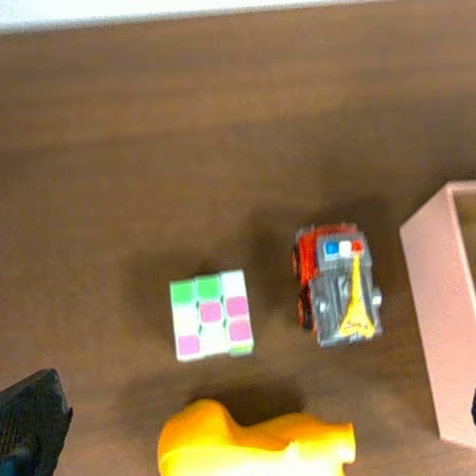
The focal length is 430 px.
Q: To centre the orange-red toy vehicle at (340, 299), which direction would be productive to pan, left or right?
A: Right
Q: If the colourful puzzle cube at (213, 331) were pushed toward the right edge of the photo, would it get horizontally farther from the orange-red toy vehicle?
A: No
